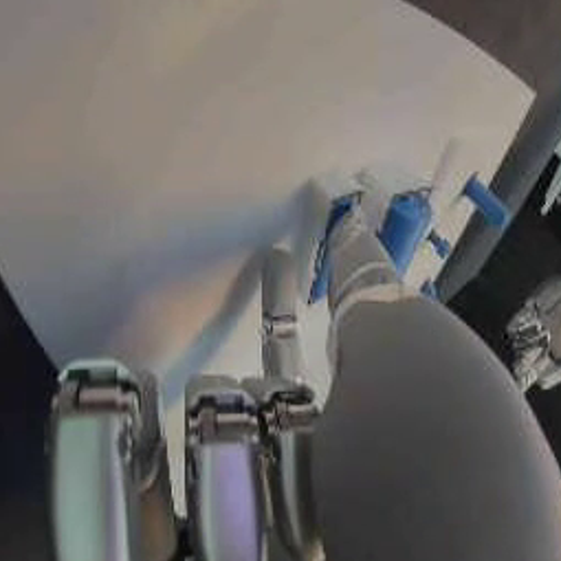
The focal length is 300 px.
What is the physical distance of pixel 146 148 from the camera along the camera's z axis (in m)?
0.08

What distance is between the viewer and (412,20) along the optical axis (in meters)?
0.10

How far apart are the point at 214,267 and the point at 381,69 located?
0.10 metres

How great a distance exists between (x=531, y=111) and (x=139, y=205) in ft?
1.26

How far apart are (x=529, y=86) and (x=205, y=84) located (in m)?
0.30

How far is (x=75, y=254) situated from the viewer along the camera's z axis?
81 millimetres

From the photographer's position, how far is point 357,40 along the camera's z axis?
0.325 ft

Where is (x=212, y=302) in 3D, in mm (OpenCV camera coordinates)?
(-30, 7, 132)

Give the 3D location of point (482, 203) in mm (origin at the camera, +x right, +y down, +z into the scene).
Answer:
(162, -58, 206)

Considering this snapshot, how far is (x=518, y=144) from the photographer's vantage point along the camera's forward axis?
0.28 meters

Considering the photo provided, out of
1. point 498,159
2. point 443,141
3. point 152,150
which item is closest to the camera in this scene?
point 152,150

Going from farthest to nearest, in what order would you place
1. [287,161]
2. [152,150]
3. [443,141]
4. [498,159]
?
1. [498,159]
2. [443,141]
3. [287,161]
4. [152,150]

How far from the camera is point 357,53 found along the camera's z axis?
0.336 feet

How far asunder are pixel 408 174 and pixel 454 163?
7.3cm

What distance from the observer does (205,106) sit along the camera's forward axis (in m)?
0.09

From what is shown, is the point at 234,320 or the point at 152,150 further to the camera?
the point at 234,320

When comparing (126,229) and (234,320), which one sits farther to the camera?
(234,320)

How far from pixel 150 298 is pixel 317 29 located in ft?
0.31

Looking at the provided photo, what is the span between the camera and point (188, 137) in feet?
0.29

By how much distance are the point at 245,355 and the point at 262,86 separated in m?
0.12

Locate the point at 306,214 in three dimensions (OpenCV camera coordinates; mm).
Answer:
(12, -25, 139)

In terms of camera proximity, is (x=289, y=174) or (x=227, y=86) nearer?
(x=227, y=86)

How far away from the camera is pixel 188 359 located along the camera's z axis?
0.466ft
